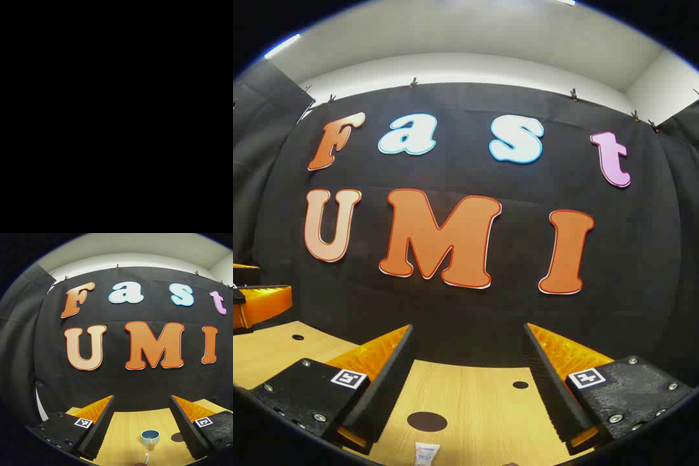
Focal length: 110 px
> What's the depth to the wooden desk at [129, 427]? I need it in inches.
15.0 in
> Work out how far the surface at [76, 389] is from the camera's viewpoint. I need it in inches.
23.2 in
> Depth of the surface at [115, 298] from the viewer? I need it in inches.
22.9 in
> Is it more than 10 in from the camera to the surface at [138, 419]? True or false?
True
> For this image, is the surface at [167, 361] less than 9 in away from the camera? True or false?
False
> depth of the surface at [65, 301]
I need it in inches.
25.8 in
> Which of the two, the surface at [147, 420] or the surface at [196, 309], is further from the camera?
The surface at [196, 309]
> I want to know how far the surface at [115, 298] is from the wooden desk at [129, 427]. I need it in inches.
32.7 in
